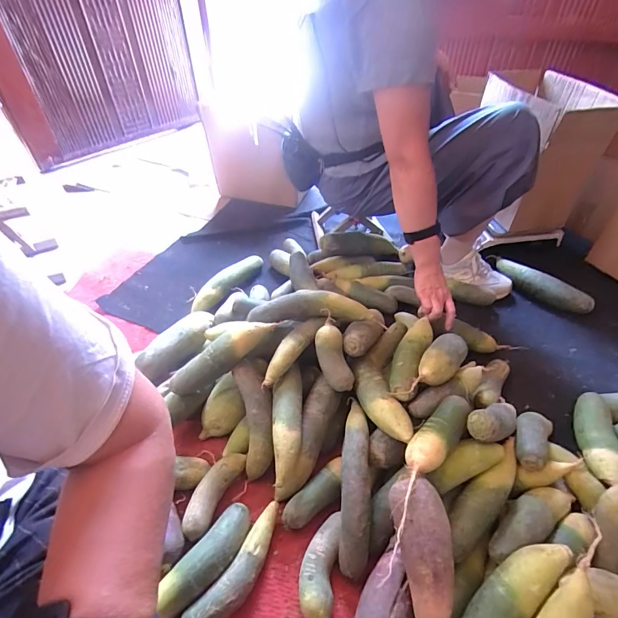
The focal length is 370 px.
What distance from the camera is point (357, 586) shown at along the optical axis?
56.9 cm

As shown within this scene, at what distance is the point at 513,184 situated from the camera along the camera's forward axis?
83.5 centimetres

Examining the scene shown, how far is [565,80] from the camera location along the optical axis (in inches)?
41.86

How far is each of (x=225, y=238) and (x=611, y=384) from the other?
113.8cm

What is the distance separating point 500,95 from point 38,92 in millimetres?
1653

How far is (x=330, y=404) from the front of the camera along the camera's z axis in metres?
0.692

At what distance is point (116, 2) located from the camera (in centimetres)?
148.5

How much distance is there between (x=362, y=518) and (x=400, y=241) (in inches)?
36.04

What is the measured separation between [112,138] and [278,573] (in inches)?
72.34

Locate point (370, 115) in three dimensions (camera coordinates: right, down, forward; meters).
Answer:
(0.127, -0.399, 0.767)

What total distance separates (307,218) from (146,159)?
86.4cm

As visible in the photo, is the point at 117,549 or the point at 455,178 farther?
the point at 455,178

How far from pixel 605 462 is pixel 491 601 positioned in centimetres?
31.7

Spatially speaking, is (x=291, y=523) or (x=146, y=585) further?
(x=291, y=523)

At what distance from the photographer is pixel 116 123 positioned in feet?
5.566

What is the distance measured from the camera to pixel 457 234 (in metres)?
0.989

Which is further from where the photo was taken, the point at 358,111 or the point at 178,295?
the point at 178,295

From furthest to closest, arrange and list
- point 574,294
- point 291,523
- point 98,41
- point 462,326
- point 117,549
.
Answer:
1. point 98,41
2. point 574,294
3. point 462,326
4. point 291,523
5. point 117,549

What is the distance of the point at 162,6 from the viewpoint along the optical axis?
5.113ft

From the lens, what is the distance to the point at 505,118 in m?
0.786

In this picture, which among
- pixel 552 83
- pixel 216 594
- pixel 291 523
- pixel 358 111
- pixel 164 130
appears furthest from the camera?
pixel 164 130

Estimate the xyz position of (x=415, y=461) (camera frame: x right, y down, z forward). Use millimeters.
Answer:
(157, 225, 550)

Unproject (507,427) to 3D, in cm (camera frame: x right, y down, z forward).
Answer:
(32.2, 19.2, 60.4)
